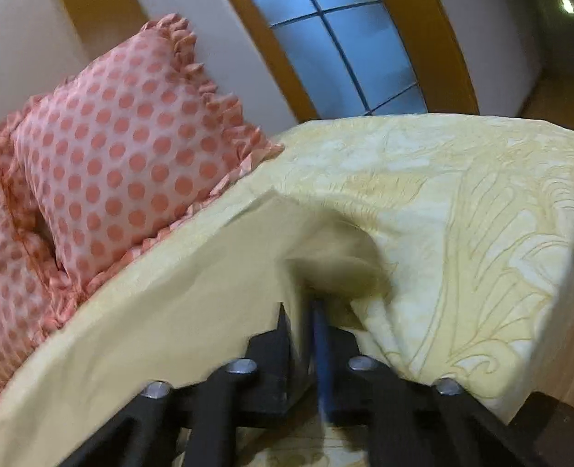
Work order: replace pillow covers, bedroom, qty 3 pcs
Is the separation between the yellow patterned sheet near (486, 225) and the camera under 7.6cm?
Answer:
No
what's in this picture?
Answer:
A gripper's dark fingers are at a beige cloth on a bed with a pale yellow patterned sheet, with ruffled polka-dot pillows behind.
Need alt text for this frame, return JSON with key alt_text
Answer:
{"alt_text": "Wrist camera view of a gripper at a beige cloth on a bed with polka-dot pillows"}
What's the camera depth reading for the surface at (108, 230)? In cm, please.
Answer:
About 37.3cm
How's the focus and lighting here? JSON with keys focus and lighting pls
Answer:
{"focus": "soft, with the gripper in the foreground blurred", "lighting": "indoor, adequate on the bed"}
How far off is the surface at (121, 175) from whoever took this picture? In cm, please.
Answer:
About 36.4cm
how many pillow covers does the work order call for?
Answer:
The work order calls for 3 pcs.
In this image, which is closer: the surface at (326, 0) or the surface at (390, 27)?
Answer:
The surface at (326, 0)
